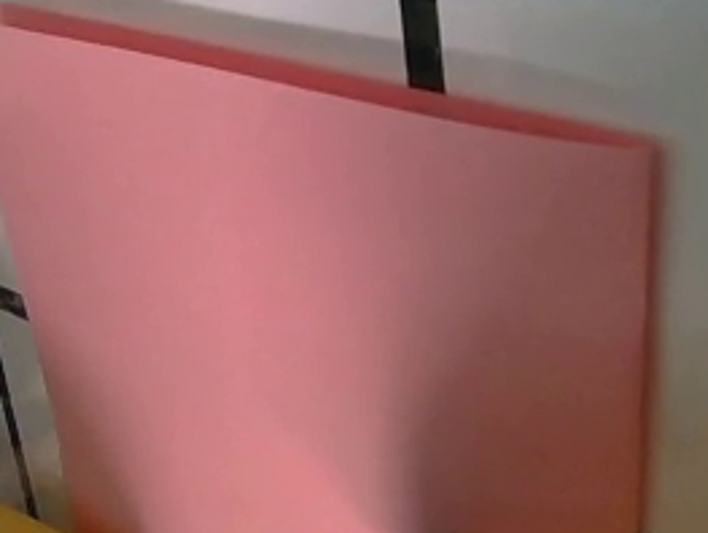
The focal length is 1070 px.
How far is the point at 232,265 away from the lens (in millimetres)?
107

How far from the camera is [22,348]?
0.519ft

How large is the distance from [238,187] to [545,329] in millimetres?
36

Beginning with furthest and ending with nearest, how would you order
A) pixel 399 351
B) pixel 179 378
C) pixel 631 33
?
pixel 179 378, pixel 399 351, pixel 631 33

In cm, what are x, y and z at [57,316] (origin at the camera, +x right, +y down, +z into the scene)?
(-4.0, 0.7, 14.3)

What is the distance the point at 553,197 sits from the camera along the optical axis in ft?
0.244

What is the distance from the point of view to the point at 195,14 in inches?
3.95

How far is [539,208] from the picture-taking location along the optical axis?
0.247ft

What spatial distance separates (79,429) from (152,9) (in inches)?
2.67

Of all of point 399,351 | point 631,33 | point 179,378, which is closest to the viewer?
point 631,33

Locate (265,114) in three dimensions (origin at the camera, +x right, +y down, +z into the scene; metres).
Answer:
(-0.008, -0.014, 0.095)

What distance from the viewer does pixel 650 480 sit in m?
0.077

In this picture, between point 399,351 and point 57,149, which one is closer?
point 399,351

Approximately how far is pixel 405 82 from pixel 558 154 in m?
0.015

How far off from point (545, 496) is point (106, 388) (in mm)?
72

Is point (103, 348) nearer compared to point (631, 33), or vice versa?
point (631, 33)

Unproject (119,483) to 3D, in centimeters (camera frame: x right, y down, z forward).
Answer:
(-3.2, 2.9, 14.5)

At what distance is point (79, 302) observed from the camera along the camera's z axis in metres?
0.137

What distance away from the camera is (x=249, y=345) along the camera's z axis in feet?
0.359

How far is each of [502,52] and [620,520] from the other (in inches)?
1.40

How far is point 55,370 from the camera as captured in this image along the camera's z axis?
0.491ft

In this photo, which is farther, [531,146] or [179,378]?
[179,378]
